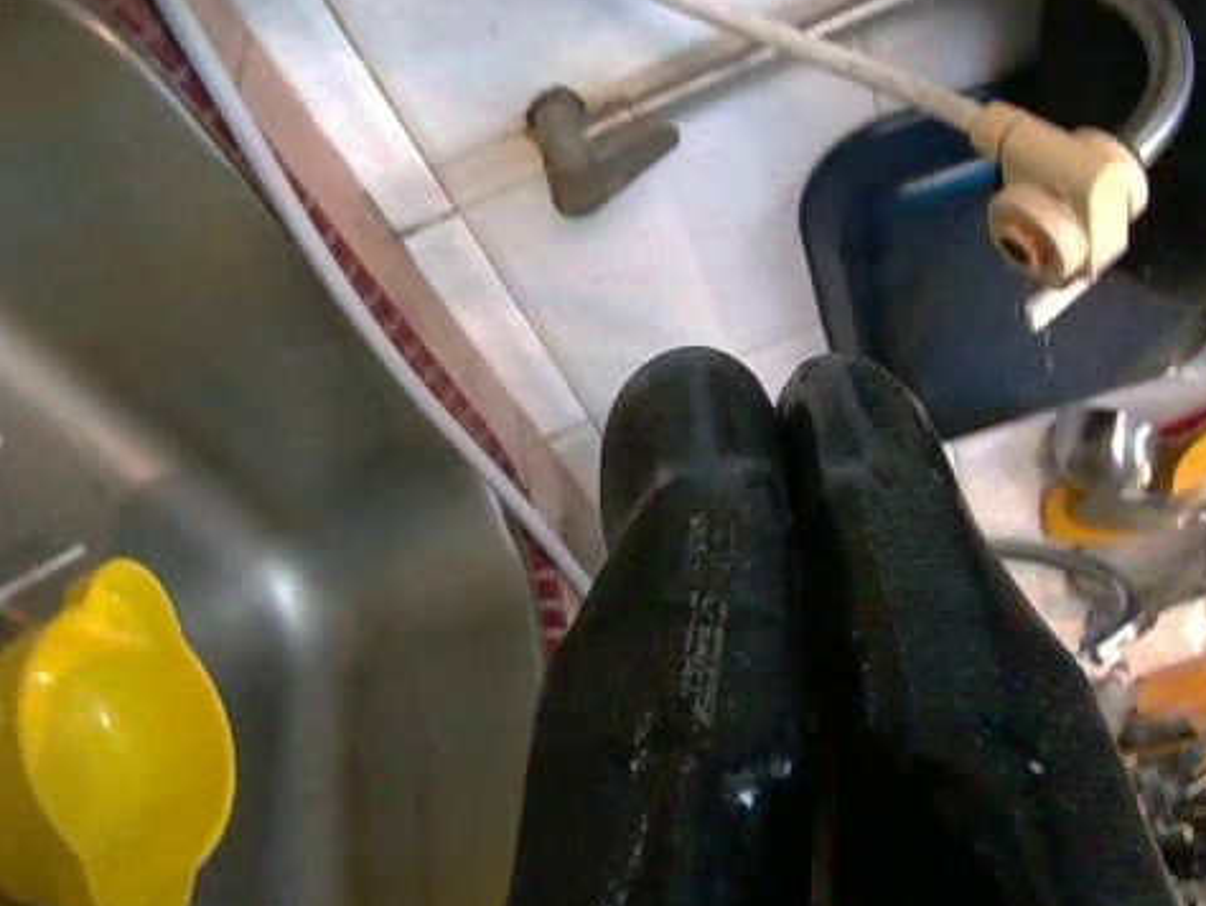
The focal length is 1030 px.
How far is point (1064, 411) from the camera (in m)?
0.76
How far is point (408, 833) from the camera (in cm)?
51.0
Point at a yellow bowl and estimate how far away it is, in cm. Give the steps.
Pixel: (87, 762)
Edges: (1, 650), (194, 873)
Size in the image = sqrt((194 - 1)^2 + (873 - 650)^2) = 295 px
Real size: about 10.5 cm
Distance = focal length * real size / size in the image = 1030 * 10.5 / 295 = 36.7 cm
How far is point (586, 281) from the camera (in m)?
0.61
